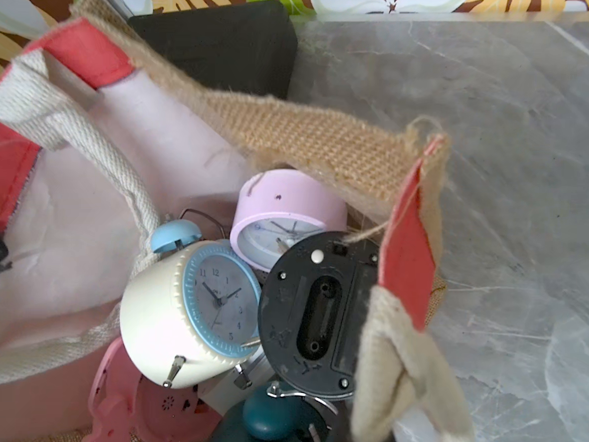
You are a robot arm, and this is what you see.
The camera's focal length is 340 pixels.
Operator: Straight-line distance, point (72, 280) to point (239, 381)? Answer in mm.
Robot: About 124 mm.
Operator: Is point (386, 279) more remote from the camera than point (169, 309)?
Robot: No.
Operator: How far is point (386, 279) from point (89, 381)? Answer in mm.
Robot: About 265 mm.
